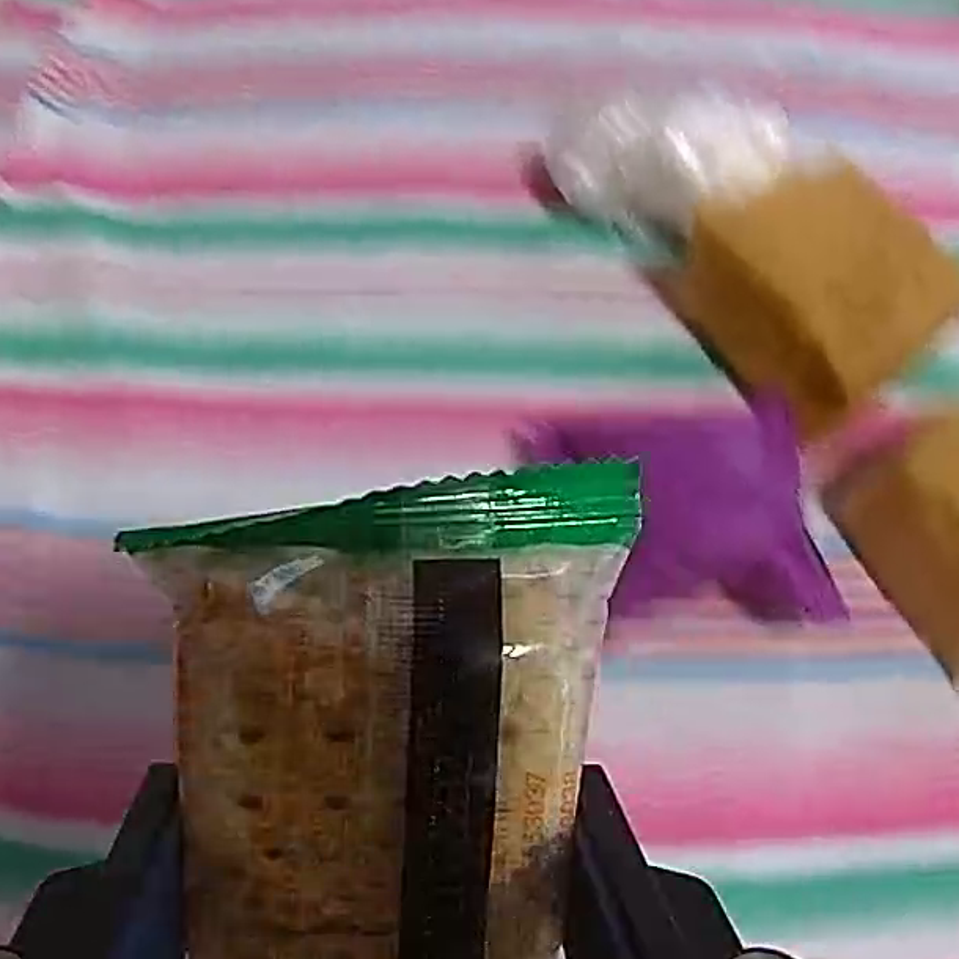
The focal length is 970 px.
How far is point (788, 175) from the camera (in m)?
0.225
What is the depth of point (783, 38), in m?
0.293
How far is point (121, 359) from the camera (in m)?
0.253
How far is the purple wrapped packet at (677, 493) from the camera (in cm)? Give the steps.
Actual size: about 4.0 cm
Opposite edges: (670, 415), (687, 600)
Size in the image = sqrt((687 - 670)^2 + (600 - 415)^2) = 186 px
Distance from the camera = focal length * actual size / size in the image = 970 * 4.0 / 186 = 20.9 cm
